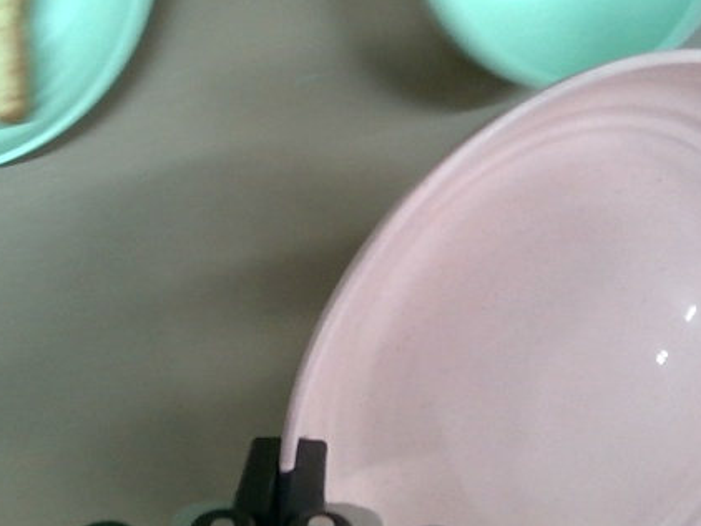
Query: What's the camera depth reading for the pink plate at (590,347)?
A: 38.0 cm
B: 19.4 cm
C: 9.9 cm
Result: B
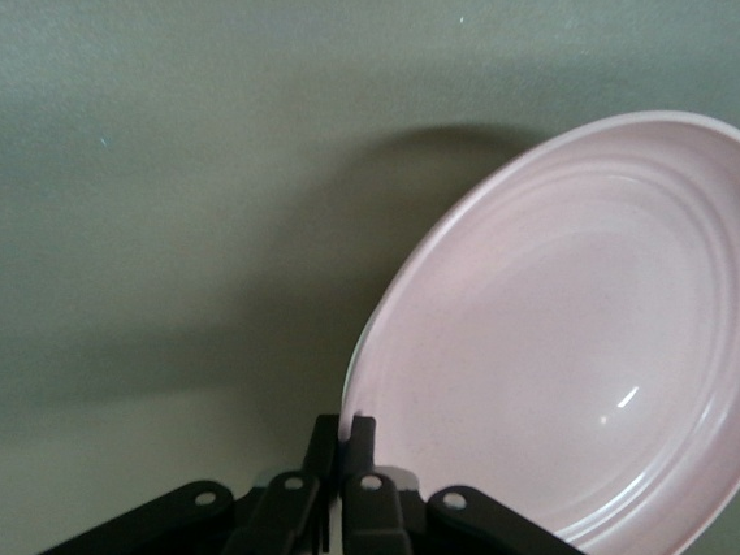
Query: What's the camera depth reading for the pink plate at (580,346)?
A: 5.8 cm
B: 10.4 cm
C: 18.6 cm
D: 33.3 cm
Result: C
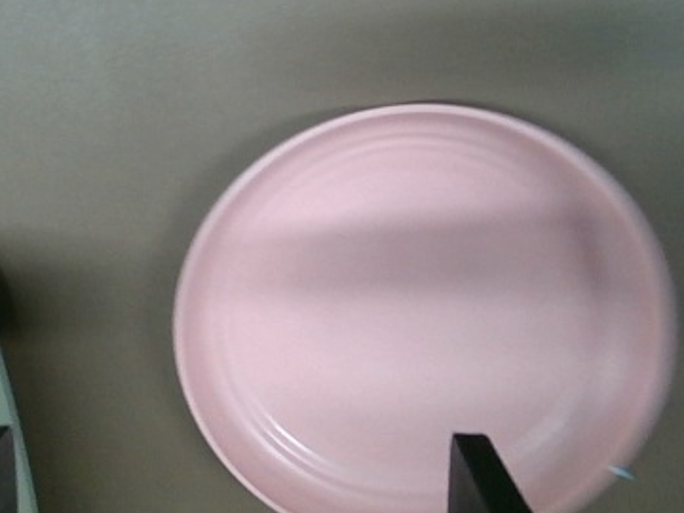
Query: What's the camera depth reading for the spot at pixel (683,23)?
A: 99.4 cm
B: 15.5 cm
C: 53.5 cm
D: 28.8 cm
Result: D
